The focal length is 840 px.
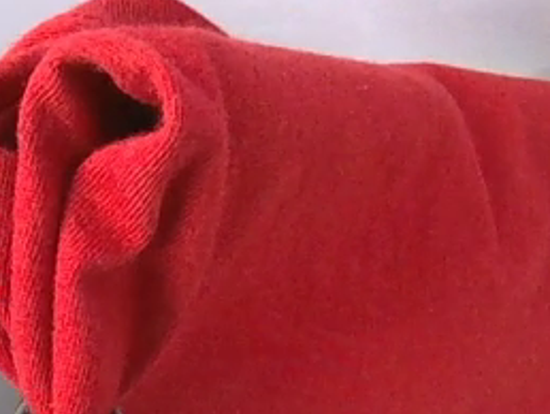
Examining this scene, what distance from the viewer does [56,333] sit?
0.106m

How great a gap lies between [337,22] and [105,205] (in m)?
0.196

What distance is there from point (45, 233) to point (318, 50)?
21.4cm

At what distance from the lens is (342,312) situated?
0.581 ft

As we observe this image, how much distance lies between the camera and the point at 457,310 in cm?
20.4

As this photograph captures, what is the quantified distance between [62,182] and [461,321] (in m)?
0.125

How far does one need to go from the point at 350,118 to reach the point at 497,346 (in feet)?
0.270

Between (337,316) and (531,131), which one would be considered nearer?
(337,316)

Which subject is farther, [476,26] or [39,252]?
[476,26]

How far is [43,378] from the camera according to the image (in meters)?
0.109

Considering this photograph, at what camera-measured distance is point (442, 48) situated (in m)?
0.294

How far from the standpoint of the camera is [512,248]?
0.220 m

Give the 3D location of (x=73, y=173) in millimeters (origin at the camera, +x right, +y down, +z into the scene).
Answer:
(-26, -4, 108)

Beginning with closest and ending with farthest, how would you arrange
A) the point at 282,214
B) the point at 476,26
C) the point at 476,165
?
the point at 282,214
the point at 476,165
the point at 476,26

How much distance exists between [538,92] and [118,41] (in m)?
0.157

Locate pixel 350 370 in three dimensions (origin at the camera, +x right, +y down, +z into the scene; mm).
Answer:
(16, 35, 180)

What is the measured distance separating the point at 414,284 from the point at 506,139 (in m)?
0.052

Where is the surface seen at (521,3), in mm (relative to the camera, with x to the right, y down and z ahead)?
(67, -56, 260)

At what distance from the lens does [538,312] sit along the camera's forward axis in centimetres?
23.1

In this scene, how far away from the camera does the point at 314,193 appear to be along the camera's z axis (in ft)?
0.530

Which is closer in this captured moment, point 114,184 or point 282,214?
point 114,184

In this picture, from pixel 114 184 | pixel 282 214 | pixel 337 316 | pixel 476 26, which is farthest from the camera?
pixel 476 26

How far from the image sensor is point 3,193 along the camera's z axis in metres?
0.109
